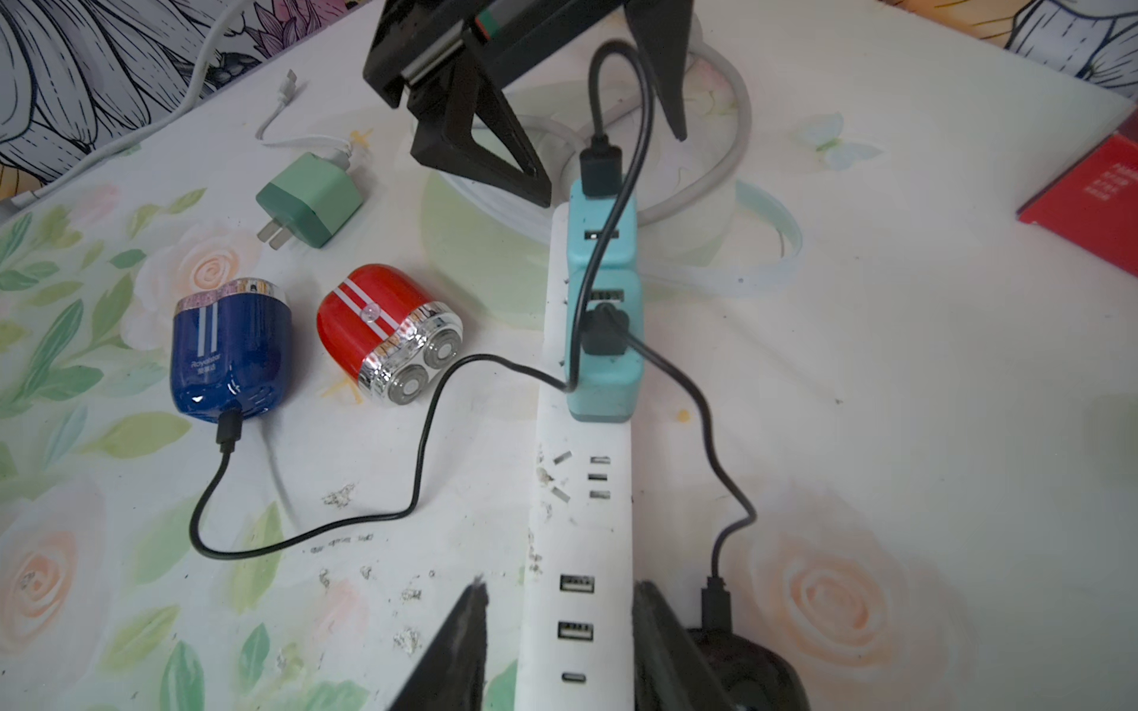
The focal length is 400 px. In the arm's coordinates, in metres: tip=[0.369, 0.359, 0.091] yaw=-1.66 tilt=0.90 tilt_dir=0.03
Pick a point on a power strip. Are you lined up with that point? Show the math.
Power strip: at (584, 522)
Where the gripper would land, going straight down: (581, 589)
Error right in the image ≈ 0.001 m
Error up in the image ≈ 0.021 m
Image right, in the arm's axes = (cos(yaw), sin(yaw)) = (cos(-1.66), sin(-1.66)) = (-0.089, -0.996)
Image up, in the arm's axes = (-sin(yaw), cos(yaw)) = (0.996, -0.089)
Move = error right × image right + error up × image up = 0.001 × (-0.089, -0.996) + 0.021 × (0.996, -0.089) = (0.021, -0.003) m
Target = tip + move = (0.369, 0.359) + (0.021, -0.003) = (0.390, 0.356) m
Distance to move = √(0.021² + (-0.003)²) = 0.021 m
Lined up (within 0.02 m)? 0.021 ≥ 0.02, so no
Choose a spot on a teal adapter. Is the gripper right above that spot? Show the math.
Teal adapter: at (623, 250)
Where the gripper would land, going straight down: (581, 589)
Error right in the image ≈ 0.020 m
Error up in the image ≈ 0.101 m
Image right, in the arm's axes = (cos(yaw), sin(yaw)) = (cos(-1.66), sin(-1.66)) = (-0.089, -0.996)
Image up, in the arm's axes = (-sin(yaw), cos(yaw)) = (0.996, -0.089)
Move = error right × image right + error up × image up = 0.020 × (-0.089, -0.996) + 0.101 × (0.996, -0.089) = (0.099, -0.029) m
Target = tip + move = (0.369, 0.359) + (0.099, -0.029) = (0.468, 0.330) m
Distance to move = √(0.099² + (-0.029)²) = 0.103 m
Lined up (within 0.02 m)? 0.103 ≥ 0.02, so no
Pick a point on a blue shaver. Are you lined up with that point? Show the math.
Blue shaver: at (232, 351)
Where the gripper would land, going straight down: (581, 589)
Error right in the image ≈ -0.173 m
Error up in the image ≈ 0.096 m
Image right, in the arm's axes = (cos(yaw), sin(yaw)) = (cos(-1.66), sin(-1.66)) = (-0.089, -0.996)
Image up, in the arm's axes = (-sin(yaw), cos(yaw)) = (0.996, -0.089)
Move = error right × image right + error up × image up = -0.173 × (-0.089, -0.996) + 0.096 × (0.996, -0.089) = (0.111, 0.164) m
Target = tip + move = (0.369, 0.359) + (0.111, 0.164) = (0.480, 0.523) m
Distance to move = √(0.111² + 0.164²) = 0.198 m
Lined up (within 0.02 m)? 0.198 ≥ 0.02, so no
